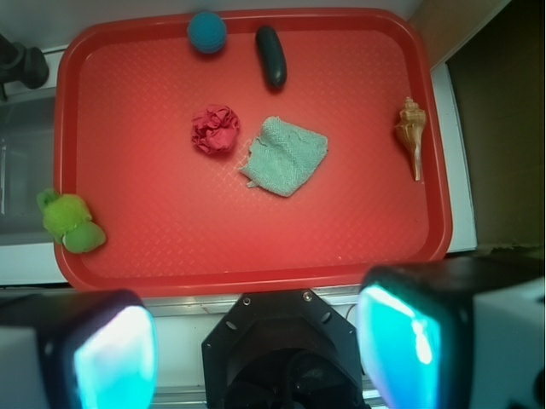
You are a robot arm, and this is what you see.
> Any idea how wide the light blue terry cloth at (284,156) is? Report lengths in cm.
7.2
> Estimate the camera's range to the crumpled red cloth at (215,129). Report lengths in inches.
11.4
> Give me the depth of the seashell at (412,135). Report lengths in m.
0.292
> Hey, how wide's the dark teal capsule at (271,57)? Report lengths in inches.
1.0
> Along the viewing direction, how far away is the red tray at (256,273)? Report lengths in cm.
29.1
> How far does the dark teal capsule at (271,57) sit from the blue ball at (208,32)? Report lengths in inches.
2.8
